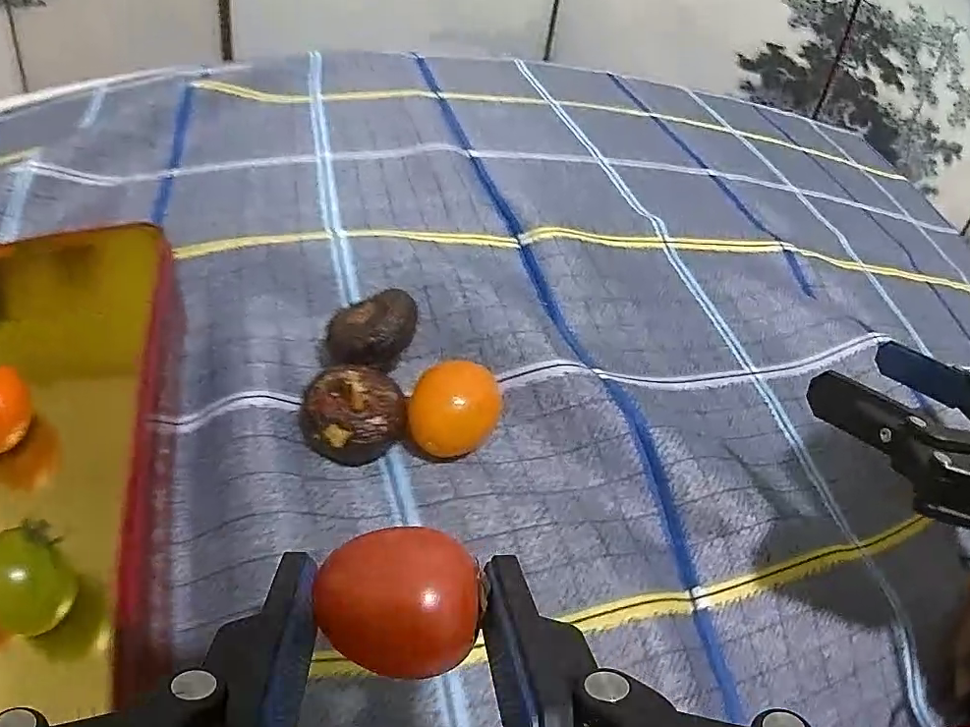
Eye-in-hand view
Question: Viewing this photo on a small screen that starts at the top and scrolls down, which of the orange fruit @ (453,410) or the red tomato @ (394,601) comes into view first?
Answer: the orange fruit

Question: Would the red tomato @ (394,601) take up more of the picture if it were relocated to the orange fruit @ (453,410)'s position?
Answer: no

